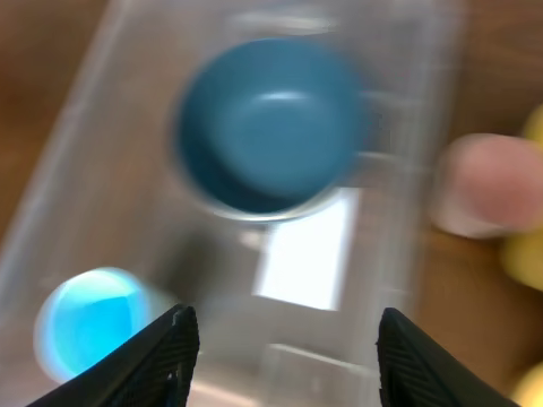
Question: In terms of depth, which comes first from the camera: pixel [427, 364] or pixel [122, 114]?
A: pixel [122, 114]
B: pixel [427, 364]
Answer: B

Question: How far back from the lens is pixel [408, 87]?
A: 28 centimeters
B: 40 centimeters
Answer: B

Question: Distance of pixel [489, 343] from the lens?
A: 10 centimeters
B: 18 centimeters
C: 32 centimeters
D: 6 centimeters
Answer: C

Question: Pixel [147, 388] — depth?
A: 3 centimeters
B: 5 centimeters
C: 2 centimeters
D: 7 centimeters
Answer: D

